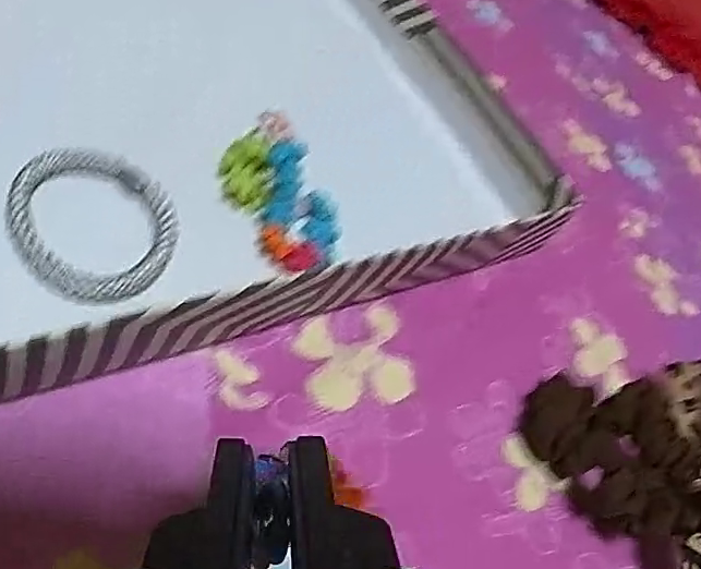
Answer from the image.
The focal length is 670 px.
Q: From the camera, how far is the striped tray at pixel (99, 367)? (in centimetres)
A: about 18 centimetres
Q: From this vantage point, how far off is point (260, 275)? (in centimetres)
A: about 23 centimetres
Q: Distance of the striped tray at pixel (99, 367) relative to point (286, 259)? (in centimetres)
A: about 8 centimetres
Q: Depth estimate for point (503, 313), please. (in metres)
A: about 0.28 metres
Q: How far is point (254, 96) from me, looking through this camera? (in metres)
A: about 0.29 metres
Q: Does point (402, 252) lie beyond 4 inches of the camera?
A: yes
